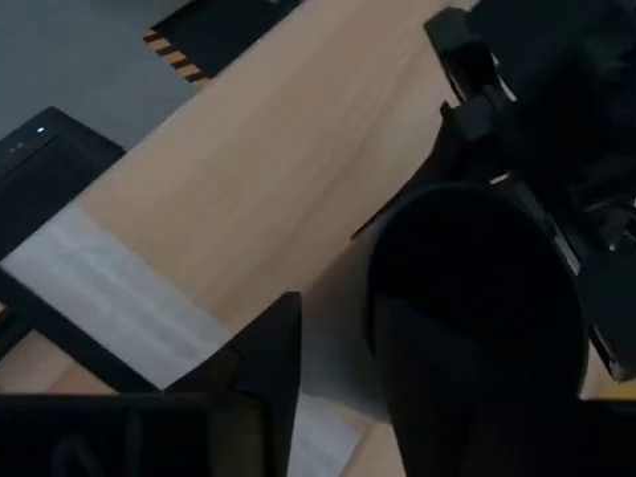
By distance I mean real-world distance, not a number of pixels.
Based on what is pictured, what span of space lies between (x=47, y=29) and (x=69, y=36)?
0.062m

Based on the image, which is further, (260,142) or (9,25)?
(9,25)

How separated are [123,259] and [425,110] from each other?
8.82 inches

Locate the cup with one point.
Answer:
(475, 333)

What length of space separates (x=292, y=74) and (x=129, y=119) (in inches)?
44.34

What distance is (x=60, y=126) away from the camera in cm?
69.1

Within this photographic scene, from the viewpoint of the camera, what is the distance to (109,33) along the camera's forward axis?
1.305 meters

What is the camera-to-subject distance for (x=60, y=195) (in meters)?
0.655

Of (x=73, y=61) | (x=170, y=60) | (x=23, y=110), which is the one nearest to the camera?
(x=23, y=110)

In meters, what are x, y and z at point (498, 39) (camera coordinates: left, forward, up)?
(-0.079, 0.191, 0.088)

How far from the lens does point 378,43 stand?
311 millimetres

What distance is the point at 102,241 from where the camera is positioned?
0.697 feet

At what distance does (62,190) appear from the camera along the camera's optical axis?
0.657m

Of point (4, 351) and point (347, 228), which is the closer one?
point (347, 228)

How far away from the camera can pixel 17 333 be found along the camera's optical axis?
306mm

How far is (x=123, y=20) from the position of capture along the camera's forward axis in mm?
1338

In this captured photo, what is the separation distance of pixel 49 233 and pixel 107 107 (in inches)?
46.91

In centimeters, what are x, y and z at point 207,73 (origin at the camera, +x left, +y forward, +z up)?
(35.7, 137.1, 53.0)
